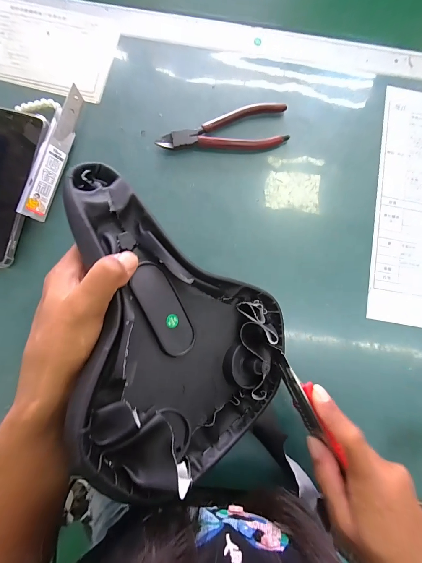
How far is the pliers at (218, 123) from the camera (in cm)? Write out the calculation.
Edges: (157, 140), (288, 139)
Real span across the view ≈ 15.4 cm
Span in the image = √((288 − 157)² + (140 − 139)²) = 131 px
Focal length ≈ 280 px
Depth = focal length × real span ÷ span in the image = 280 × 15.4 ÷ 131 = 32.9 cm
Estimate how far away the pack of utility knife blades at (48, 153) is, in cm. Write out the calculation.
Edges: (76, 86), (27, 217)
Real span across the view ≈ 15.2 cm
Span in the image = √((76 − 27)² + (217 − 86)²) = 140 px
Depth = focal length × real span ÷ span in the image = 280 × 15.2 ÷ 140 = 30.4 cm
